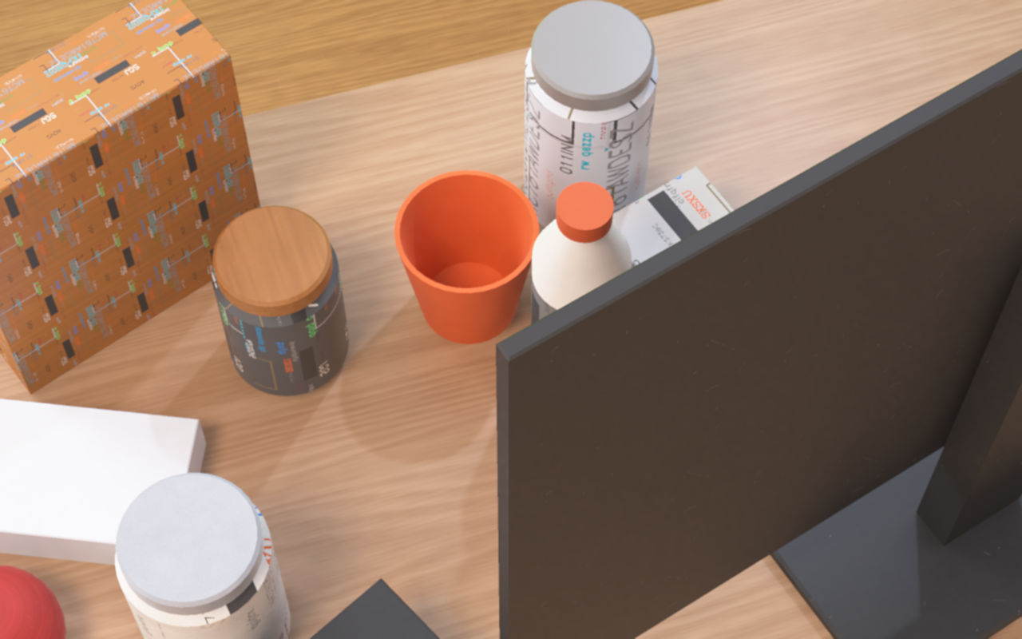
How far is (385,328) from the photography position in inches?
47.59

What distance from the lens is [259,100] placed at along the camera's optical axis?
212.1cm

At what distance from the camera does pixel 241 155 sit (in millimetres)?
1146

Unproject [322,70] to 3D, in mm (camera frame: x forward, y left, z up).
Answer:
(2140, 201, 265)

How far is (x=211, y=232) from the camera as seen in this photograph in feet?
3.89

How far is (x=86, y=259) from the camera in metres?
1.12

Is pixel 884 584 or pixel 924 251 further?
pixel 884 584

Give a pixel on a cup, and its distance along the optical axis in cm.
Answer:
(467, 252), 121.9 cm

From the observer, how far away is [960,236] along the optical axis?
83.2 centimetres

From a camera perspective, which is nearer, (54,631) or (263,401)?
(54,631)

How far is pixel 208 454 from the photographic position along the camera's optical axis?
116.7 centimetres

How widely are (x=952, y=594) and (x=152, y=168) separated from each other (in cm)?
50.0

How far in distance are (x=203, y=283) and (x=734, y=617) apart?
0.38 m

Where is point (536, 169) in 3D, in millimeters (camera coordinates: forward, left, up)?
(1193, -15, 89)

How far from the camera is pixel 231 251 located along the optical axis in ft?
3.64

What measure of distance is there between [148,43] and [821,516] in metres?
0.43

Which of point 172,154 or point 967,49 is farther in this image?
point 967,49

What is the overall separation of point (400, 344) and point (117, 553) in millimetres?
261
